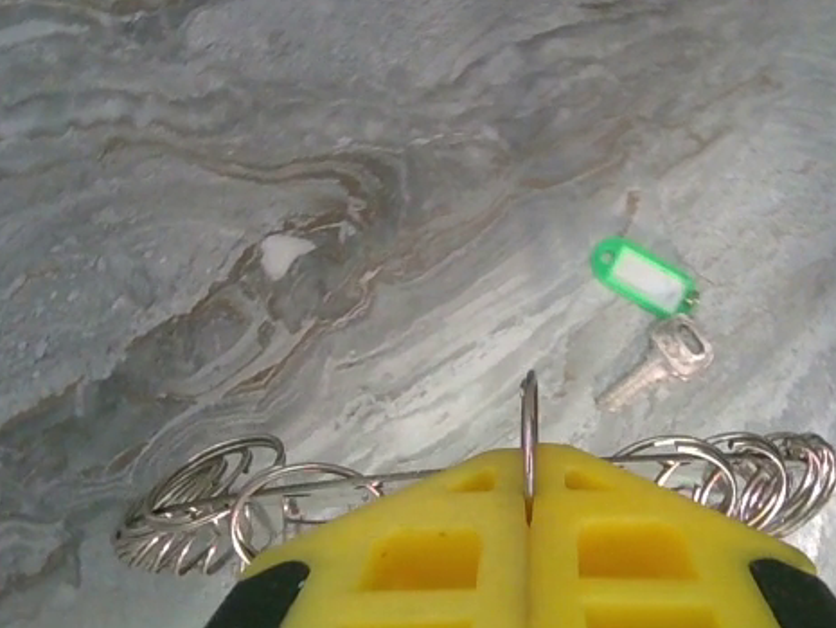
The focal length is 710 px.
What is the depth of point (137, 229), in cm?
29.1
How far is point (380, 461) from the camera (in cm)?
26.5
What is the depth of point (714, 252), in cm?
30.9
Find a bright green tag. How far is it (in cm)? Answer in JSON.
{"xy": [635, 274], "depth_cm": 30.0}
